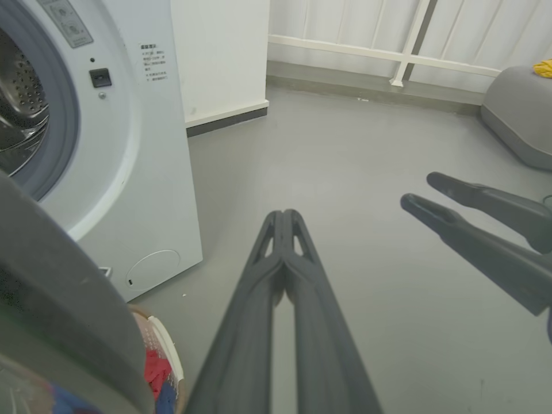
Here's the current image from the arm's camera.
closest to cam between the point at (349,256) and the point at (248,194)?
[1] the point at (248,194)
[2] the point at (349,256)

[2] the point at (349,256)

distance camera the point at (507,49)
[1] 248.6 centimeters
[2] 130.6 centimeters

[2] 130.6 centimeters

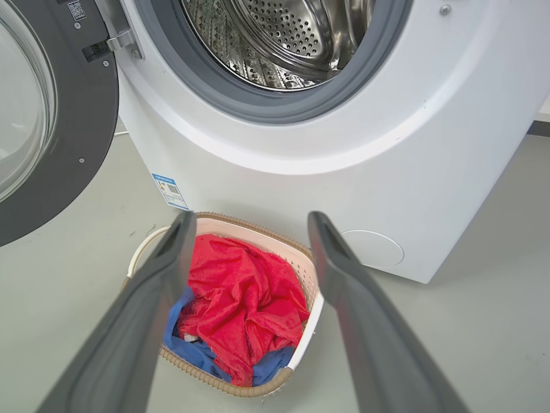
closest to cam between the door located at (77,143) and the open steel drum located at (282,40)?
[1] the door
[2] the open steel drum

[1] the door

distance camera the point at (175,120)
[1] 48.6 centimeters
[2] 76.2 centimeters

[1] 48.6 centimeters

